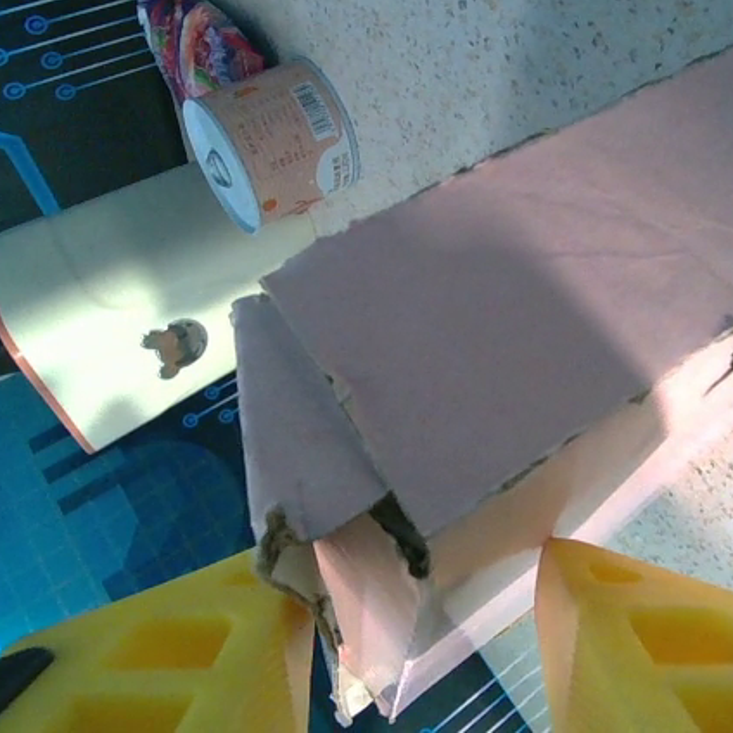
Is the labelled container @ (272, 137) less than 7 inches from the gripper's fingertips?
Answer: No.
